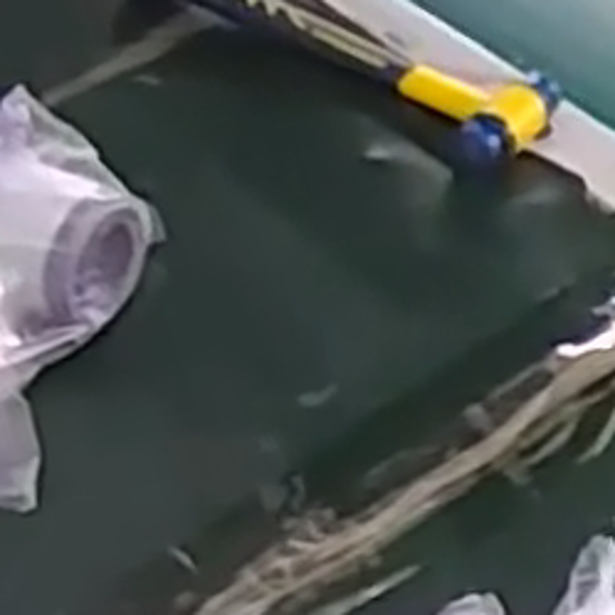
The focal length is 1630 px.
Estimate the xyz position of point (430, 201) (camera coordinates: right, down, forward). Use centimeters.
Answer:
(5.6, -4.8, 74.1)

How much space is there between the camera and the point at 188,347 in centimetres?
67.5

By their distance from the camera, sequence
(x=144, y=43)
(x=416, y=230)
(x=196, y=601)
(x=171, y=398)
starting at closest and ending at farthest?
(x=196, y=601)
(x=171, y=398)
(x=416, y=230)
(x=144, y=43)

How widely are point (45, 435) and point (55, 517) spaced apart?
3.8cm

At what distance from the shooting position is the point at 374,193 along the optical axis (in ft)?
2.42

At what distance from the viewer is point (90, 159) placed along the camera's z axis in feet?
2.20

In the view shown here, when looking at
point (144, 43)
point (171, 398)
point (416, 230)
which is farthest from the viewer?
point (144, 43)

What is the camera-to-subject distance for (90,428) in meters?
0.64

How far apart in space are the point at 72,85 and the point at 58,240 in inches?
7.20

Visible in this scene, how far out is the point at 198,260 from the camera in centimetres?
71.0

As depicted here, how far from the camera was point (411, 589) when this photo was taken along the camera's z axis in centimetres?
57.3

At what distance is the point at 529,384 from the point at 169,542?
15.9 cm

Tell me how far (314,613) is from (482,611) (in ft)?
0.20

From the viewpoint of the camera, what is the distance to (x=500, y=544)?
58.8 cm

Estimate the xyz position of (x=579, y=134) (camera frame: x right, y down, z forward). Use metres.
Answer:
(0.129, -0.082, 0.781)

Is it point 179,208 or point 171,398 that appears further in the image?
point 179,208

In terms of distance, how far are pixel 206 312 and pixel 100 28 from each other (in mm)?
212

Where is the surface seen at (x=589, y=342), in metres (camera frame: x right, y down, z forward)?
(0.116, 0.014, 0.669)

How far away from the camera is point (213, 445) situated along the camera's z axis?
635mm

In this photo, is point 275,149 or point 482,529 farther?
point 275,149

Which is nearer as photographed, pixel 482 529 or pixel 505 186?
pixel 482 529

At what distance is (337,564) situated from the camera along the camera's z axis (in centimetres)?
58.6

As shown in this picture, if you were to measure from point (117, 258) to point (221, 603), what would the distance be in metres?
0.17
